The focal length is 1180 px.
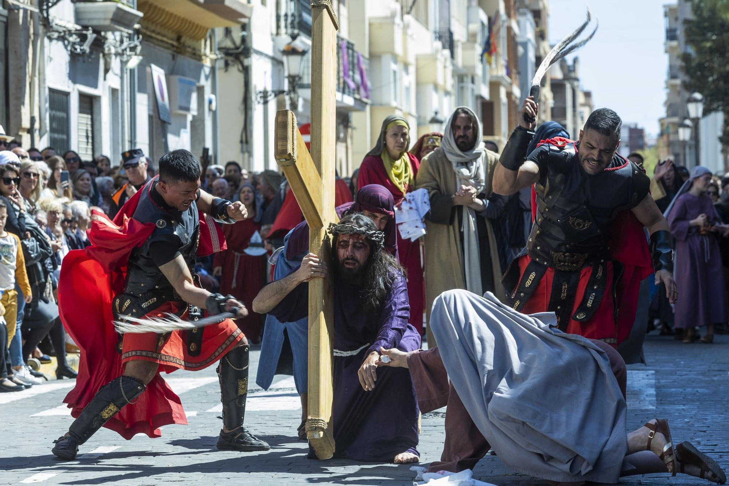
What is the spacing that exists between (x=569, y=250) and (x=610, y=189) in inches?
15.1

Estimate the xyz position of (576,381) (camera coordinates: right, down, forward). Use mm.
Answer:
(961, 629, 5344)

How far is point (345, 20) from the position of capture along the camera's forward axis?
35.1m

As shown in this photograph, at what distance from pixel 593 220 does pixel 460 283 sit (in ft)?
8.68

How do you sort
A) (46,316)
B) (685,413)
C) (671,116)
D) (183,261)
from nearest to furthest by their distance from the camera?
(183,261), (685,413), (46,316), (671,116)

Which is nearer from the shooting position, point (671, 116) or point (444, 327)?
point (444, 327)

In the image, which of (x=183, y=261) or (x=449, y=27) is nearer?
(x=183, y=261)

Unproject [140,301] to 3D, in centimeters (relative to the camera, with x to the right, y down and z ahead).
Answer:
(-121, 32, 639)

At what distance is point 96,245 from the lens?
20.8ft

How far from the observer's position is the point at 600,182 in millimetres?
6008

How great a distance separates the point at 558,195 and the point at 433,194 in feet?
8.77

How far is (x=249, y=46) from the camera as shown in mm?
25234

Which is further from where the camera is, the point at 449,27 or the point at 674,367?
the point at 449,27

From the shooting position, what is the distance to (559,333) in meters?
5.50

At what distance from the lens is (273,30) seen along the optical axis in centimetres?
2739

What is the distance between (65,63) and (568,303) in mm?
12709

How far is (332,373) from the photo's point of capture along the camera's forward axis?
607 cm

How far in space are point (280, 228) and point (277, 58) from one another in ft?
58.3

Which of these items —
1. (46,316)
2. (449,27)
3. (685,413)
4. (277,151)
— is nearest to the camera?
(277,151)

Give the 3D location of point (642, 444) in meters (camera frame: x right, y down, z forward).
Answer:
(1.24, 0.90, 5.26)

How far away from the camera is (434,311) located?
18.3 feet

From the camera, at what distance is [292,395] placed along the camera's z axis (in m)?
9.05

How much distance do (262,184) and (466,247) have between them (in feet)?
20.5
